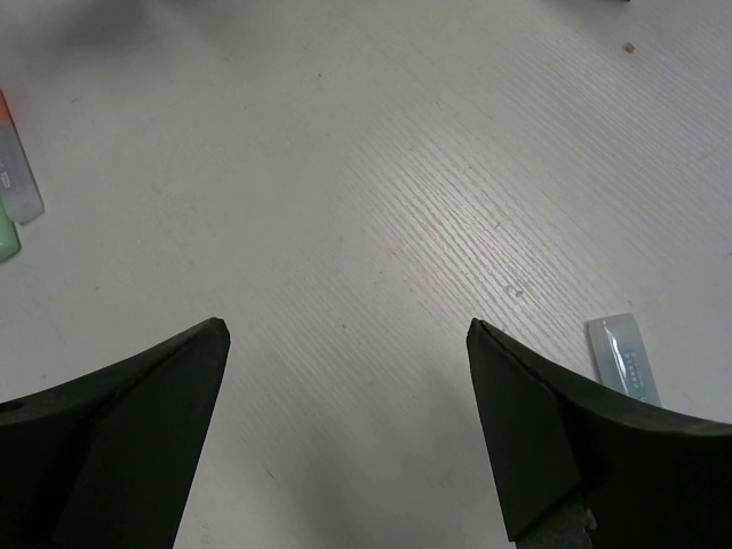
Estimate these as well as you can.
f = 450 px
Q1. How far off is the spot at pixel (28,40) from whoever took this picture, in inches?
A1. 14 in

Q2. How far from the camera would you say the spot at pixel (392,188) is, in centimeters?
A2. 27 cm

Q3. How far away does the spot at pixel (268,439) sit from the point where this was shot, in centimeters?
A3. 26 cm

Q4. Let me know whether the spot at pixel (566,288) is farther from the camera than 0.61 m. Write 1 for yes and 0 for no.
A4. 0

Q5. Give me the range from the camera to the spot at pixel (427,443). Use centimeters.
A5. 25 cm

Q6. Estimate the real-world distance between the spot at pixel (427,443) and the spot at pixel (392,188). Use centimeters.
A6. 15 cm

